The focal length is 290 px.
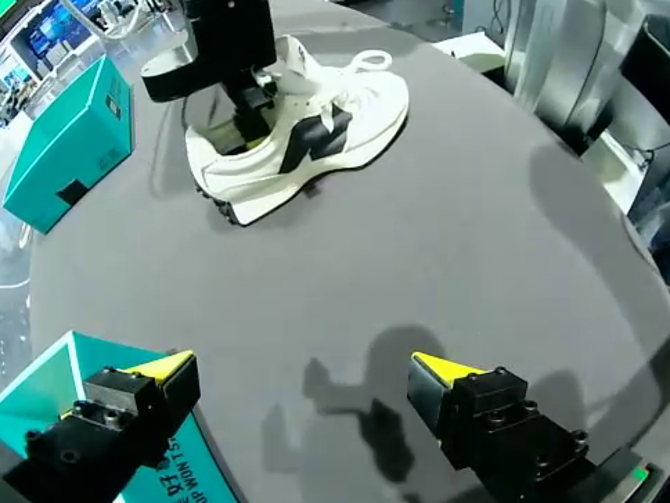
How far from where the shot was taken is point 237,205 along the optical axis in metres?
0.313

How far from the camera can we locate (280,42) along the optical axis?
0.227 meters

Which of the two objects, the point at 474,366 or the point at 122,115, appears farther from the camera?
the point at 122,115

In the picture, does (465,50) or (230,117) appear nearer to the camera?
(230,117)

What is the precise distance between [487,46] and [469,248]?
100.9cm

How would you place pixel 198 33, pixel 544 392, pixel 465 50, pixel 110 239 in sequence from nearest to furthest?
pixel 198 33
pixel 544 392
pixel 110 239
pixel 465 50

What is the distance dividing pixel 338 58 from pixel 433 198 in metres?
0.340

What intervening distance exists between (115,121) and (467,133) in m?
0.616

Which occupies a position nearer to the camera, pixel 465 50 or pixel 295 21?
pixel 295 21

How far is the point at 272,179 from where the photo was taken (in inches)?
11.73

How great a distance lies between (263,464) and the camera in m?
0.227

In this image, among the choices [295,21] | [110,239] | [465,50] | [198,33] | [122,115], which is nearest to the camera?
[198,33]

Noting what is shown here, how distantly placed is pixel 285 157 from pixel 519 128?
343mm

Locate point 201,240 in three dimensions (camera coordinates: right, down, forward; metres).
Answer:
(-0.165, -0.014, 0.336)

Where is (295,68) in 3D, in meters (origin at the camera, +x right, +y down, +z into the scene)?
(-0.034, -0.168, 0.230)

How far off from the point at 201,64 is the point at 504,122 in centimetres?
39.8

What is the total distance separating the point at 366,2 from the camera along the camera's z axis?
7.001ft

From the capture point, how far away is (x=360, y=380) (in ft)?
0.831

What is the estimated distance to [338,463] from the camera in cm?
22.2

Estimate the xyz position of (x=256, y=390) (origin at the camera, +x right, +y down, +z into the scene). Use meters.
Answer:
(-0.076, 0.138, 0.260)

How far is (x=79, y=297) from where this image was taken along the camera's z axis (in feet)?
1.089

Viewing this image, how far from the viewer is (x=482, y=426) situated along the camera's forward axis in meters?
0.064

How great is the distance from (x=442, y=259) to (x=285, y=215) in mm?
180
